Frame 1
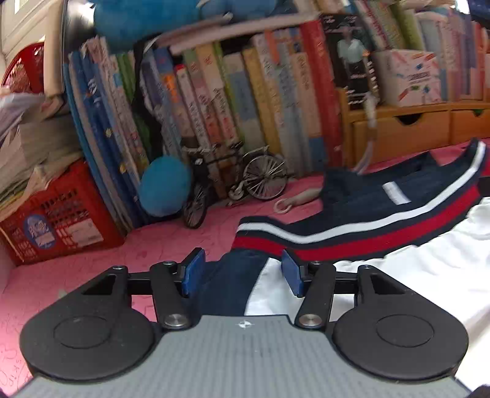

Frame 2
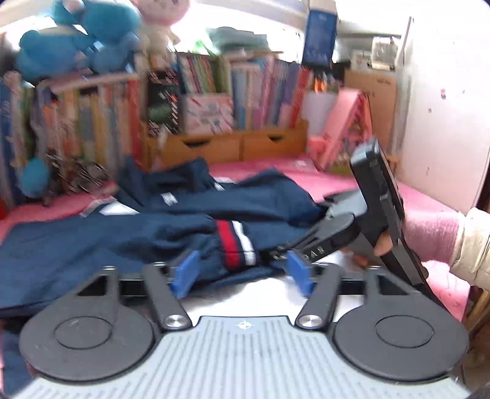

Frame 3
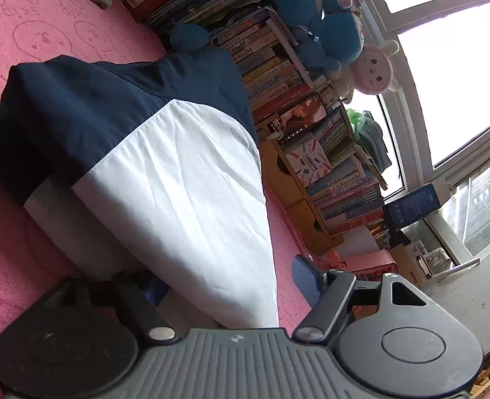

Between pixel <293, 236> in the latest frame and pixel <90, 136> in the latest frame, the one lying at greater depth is pixel <293, 236> in the latest frame.
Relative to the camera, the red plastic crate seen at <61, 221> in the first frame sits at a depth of 0.280 metres.
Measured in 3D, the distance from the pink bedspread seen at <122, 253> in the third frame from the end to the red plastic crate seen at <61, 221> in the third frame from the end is 0.130 metres.
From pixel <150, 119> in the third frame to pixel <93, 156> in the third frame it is 0.053 metres.
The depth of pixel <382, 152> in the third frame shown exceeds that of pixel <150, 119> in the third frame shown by 0.607 metres.
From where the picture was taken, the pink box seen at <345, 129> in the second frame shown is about 0.539 metres away.
